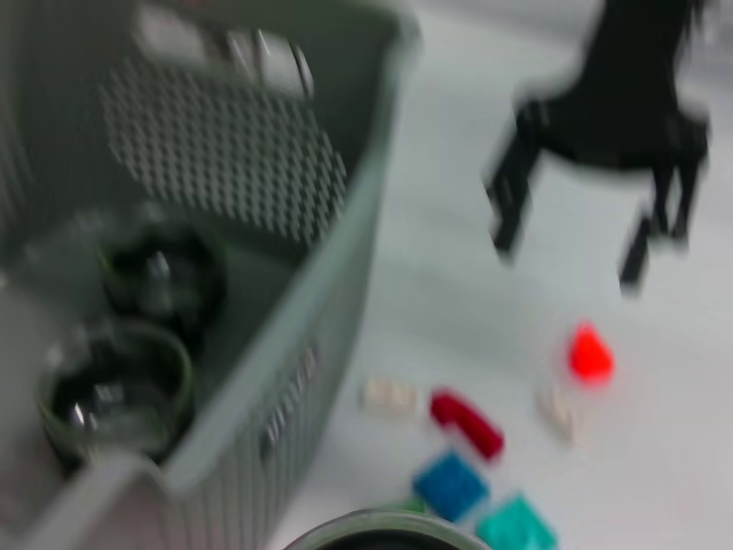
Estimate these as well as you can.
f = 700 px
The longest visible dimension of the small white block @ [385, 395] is 0.033 meters.
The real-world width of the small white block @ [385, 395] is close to 0.021 meters.
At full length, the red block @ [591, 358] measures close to 0.040 meters.
